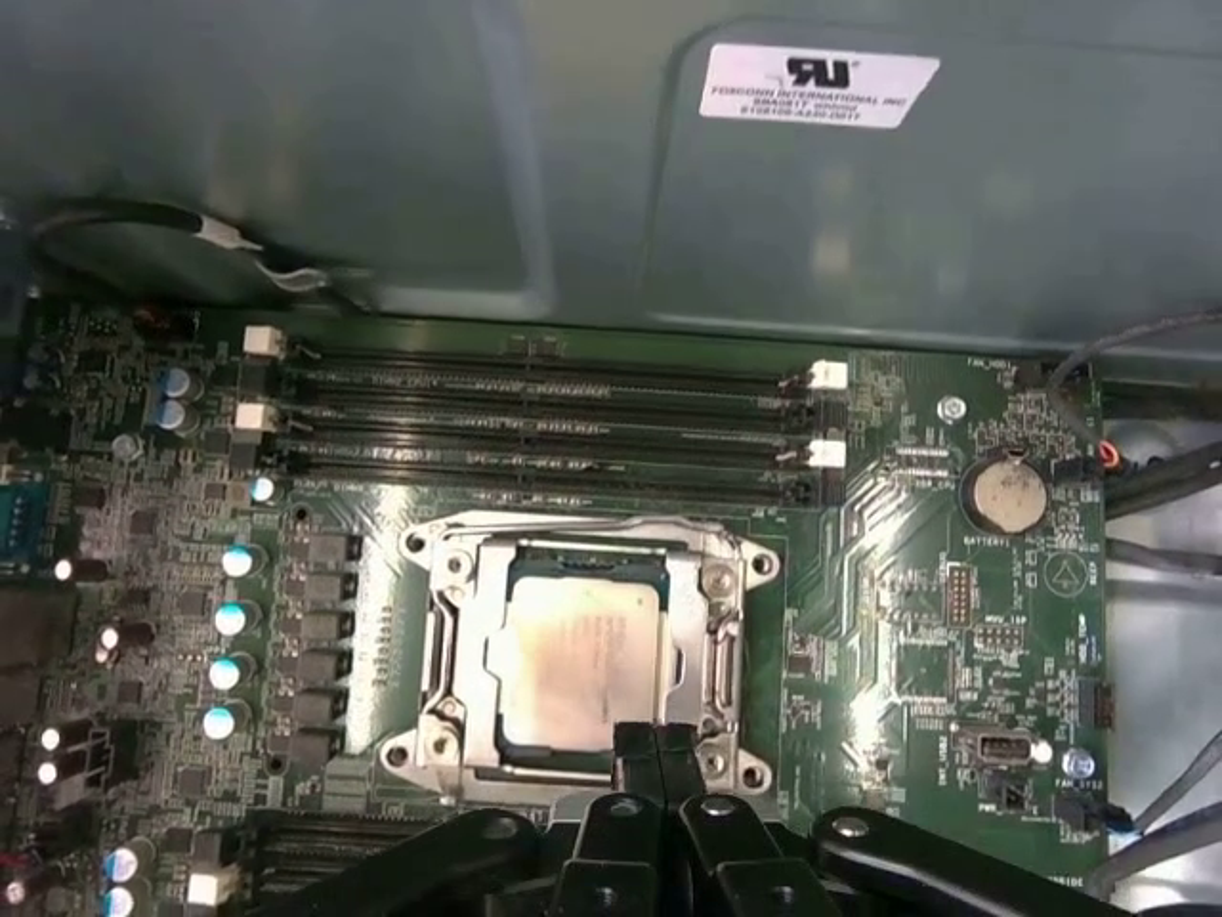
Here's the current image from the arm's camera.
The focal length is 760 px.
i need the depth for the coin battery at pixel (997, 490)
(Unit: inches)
The camera is 8.0 in from the coin battery at pixel (997, 490).

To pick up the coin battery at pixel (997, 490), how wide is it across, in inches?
That'd be about 0.9 in.

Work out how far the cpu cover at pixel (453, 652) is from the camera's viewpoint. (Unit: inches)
Close to 7.8 in.

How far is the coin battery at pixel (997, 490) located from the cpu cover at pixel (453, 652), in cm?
I get 15.2 cm.

